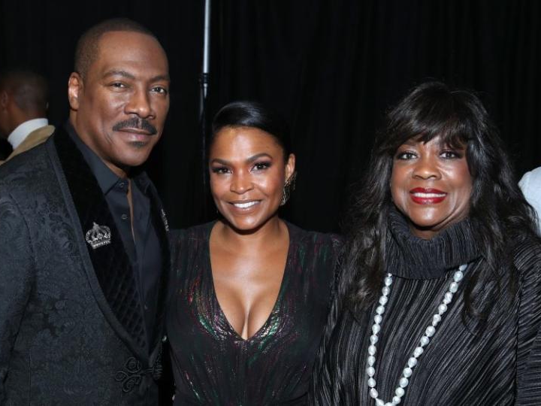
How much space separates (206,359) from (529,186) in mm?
1213

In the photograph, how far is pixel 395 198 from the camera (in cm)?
191

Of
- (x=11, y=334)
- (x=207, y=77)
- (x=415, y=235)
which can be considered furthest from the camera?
(x=207, y=77)

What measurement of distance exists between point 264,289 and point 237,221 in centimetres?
24

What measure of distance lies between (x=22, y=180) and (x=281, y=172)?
0.85m

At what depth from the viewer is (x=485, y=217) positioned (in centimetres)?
177

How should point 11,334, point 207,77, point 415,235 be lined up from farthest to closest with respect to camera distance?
point 207,77 > point 415,235 > point 11,334

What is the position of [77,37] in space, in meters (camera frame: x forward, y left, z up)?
(3.16, 0.93, 0.80)

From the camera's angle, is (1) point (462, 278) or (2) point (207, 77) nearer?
(1) point (462, 278)

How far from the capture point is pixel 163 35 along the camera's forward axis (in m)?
3.30

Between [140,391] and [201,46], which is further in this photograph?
[201,46]

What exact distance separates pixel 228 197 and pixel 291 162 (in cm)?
28

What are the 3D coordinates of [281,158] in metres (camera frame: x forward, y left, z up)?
(2.17, -0.04, 0.15)

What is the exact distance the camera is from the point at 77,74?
192 cm

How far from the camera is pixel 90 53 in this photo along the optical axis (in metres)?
1.89

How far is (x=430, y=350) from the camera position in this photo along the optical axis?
173cm

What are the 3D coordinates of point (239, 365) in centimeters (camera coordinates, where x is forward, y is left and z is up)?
(202, 10, -50)

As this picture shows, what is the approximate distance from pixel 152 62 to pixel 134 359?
84 centimetres

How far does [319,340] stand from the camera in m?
2.04

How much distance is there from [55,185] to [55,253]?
0.18 metres

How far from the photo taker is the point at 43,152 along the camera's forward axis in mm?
1758

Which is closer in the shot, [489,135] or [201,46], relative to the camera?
[489,135]

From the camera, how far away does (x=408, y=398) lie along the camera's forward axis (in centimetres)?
172
